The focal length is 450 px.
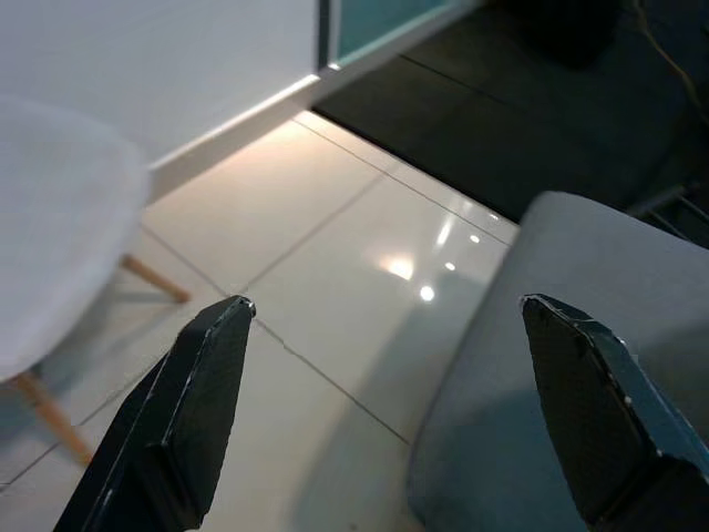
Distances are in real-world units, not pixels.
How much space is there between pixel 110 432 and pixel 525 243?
659mm

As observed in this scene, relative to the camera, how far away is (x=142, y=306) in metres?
0.915

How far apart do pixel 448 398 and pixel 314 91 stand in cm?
109.9

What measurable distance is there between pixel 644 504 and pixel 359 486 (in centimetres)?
80.0

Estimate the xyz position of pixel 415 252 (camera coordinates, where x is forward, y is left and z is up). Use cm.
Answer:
(107.4, -13.9, 2.9)

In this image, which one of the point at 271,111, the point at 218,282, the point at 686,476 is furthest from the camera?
the point at 271,111

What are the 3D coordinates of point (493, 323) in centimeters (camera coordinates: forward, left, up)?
(55.7, -16.7, -7.2)

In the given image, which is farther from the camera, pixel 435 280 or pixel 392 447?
pixel 435 280

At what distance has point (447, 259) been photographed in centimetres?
106.8

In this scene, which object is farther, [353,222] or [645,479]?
[353,222]

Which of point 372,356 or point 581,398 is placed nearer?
point 581,398

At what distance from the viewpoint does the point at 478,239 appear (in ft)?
3.665

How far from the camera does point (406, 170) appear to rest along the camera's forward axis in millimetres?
1241

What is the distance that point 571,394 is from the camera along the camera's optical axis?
8.6 centimetres

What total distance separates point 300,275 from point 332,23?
751 millimetres

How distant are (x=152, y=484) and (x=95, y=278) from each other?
1.725 feet

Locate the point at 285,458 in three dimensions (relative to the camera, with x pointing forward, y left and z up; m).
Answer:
(0.797, 0.125, -0.340)

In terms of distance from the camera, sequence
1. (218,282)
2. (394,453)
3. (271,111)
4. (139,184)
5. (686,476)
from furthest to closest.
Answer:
(271,111) > (218,282) > (394,453) > (139,184) > (686,476)

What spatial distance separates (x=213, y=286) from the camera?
37.92 inches

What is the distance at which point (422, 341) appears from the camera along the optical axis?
93.5cm

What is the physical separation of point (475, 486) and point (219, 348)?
41.7cm

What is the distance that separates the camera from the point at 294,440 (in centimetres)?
81.3

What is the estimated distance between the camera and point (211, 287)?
3.151 feet
